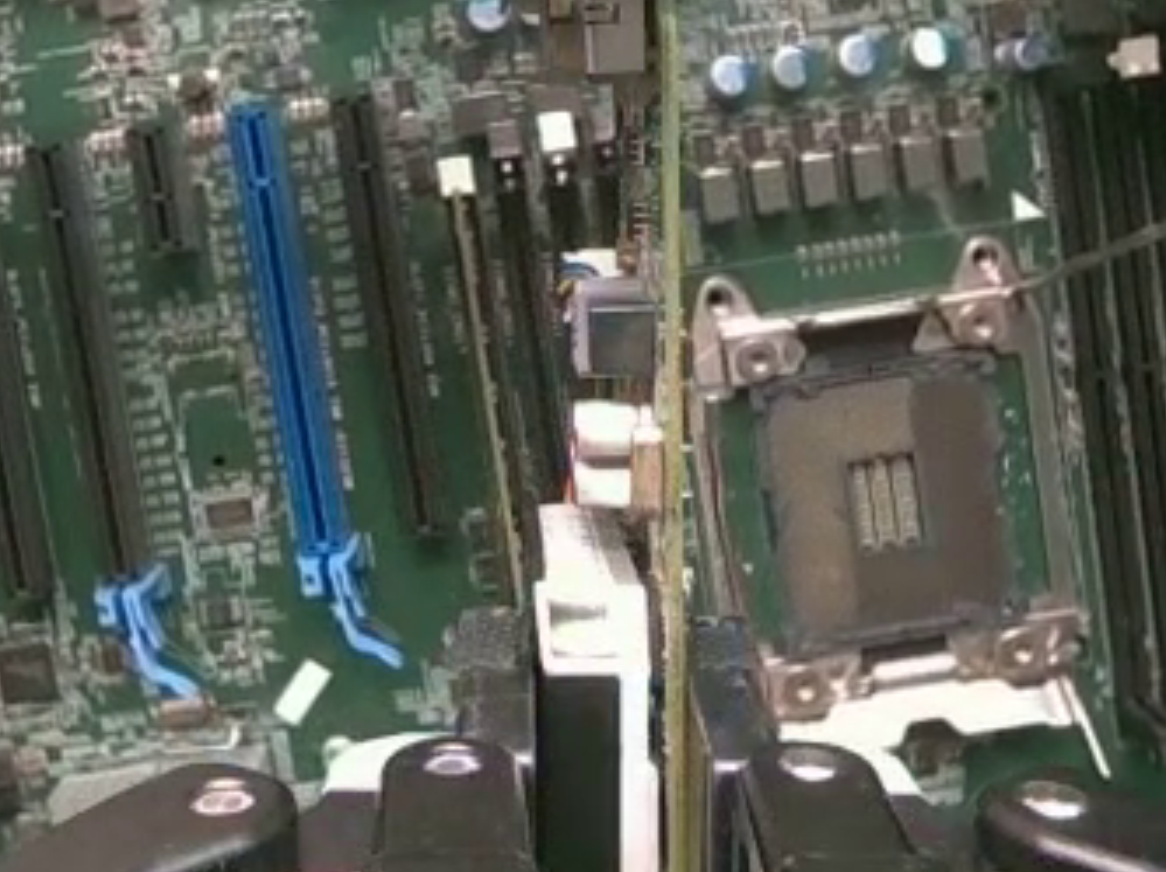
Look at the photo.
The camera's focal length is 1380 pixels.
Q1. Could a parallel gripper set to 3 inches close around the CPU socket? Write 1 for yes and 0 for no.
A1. 1

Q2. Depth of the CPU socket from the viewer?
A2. 11.3 inches

